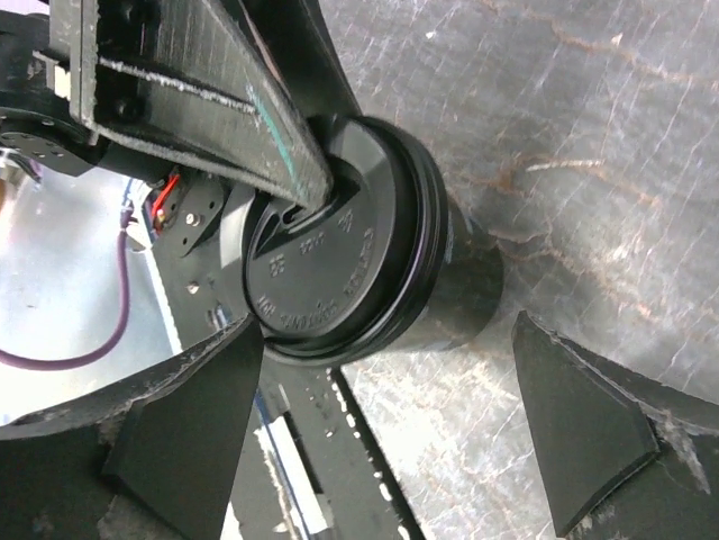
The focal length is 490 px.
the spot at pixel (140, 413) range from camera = 8.1 cm
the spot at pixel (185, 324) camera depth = 38.2 cm
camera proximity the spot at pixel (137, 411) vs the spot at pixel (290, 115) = the spot at pixel (137, 411)
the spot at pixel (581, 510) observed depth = 9.4 cm
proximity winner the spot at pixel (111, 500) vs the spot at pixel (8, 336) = the spot at pixel (111, 500)
